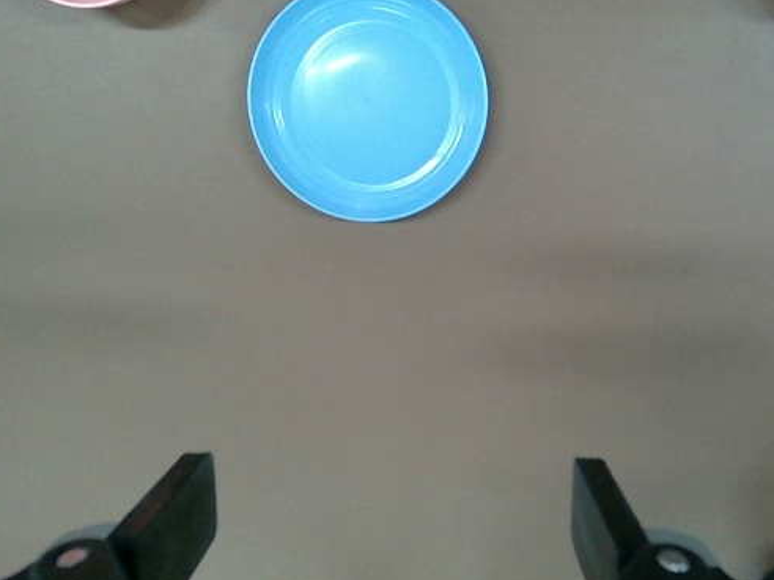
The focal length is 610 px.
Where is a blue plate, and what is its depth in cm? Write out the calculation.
Location: (370, 96)
Opposite edges: (247, 99), (490, 99)
Size in the image = 490 - 247 = 243 px
Physical size ≈ 20.3 cm
Distance = focal length · physical size / size in the image = 610 · 20.3 / 243 = 51.0 cm
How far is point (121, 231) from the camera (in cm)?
55.0
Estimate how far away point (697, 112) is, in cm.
53.5
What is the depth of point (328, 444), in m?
0.60
